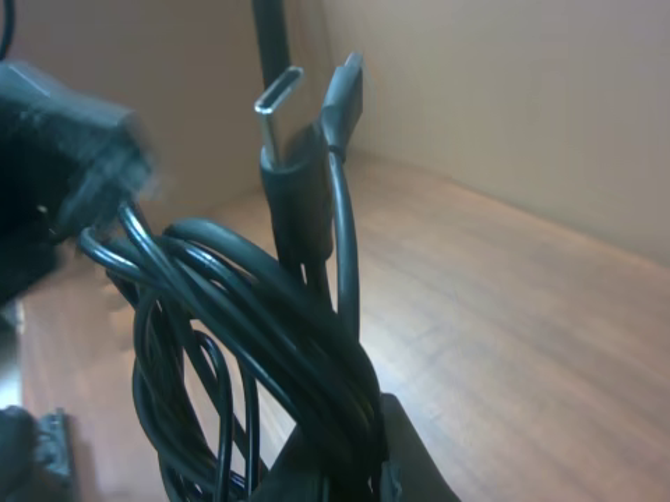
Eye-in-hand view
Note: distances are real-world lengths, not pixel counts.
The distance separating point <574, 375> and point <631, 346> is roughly 8.1 cm.
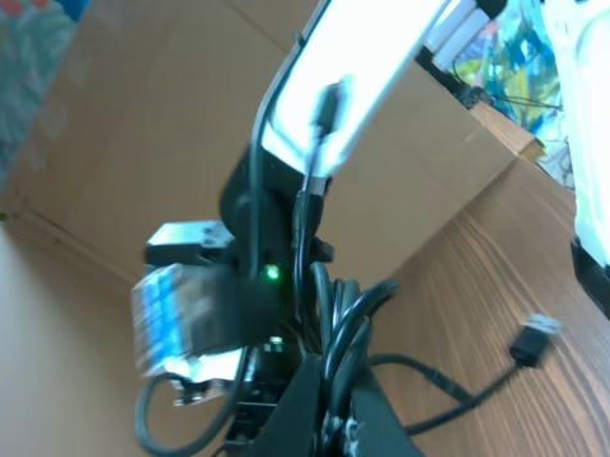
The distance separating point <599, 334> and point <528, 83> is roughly 217.7 cm.
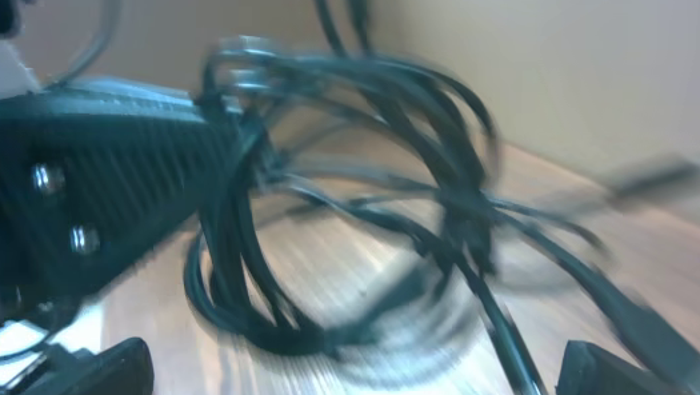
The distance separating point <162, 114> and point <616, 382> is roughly 12.4 cm.
